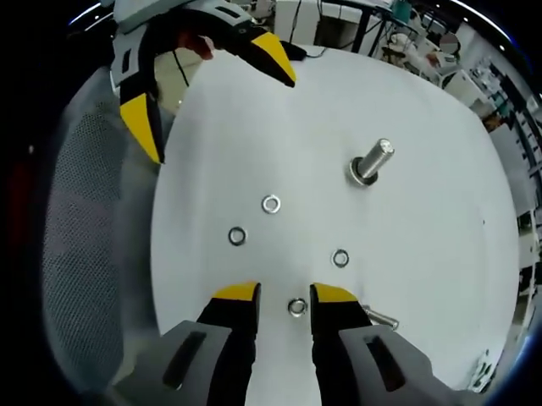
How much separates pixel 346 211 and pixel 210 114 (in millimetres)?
219

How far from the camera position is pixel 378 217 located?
0.180 meters

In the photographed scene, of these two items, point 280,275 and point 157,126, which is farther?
point 280,275

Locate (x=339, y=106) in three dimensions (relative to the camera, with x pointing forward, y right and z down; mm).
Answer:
(231, 93, -153)

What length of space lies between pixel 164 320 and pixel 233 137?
0.758ft

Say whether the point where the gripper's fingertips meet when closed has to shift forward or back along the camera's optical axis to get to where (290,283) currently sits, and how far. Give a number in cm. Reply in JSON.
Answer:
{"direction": "forward", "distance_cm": 3.2}

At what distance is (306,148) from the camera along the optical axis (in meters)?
0.203

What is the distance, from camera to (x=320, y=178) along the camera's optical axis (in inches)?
7.54

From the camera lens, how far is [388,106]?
0.242 m

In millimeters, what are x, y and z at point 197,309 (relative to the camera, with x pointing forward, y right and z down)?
(146, -80, 103)

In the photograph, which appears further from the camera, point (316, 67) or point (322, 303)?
point (316, 67)

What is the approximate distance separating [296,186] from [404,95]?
0.355 meters

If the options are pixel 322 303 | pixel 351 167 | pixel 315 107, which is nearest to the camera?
pixel 322 303

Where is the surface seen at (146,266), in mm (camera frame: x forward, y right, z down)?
(159, -150, 68)

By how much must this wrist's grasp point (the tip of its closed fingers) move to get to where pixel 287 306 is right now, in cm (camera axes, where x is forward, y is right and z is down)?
(2.6, 0.5, 3.3)

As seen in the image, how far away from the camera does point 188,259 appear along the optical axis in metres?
0.161

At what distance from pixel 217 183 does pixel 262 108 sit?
125 mm

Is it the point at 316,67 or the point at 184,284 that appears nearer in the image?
the point at 184,284

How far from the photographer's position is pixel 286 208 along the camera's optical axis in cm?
18.0

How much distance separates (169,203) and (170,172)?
1.59 inches

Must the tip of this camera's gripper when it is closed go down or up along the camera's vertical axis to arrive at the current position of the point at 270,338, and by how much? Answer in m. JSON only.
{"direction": "down", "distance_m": 0.066}

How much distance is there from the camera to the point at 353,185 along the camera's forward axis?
0.190 meters

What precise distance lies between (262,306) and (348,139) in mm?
219

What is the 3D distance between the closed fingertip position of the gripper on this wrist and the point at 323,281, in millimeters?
54

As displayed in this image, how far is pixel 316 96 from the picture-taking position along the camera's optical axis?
0.771 feet

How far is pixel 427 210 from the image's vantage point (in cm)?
18.5

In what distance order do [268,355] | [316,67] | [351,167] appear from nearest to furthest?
1. [268,355]
2. [351,167]
3. [316,67]
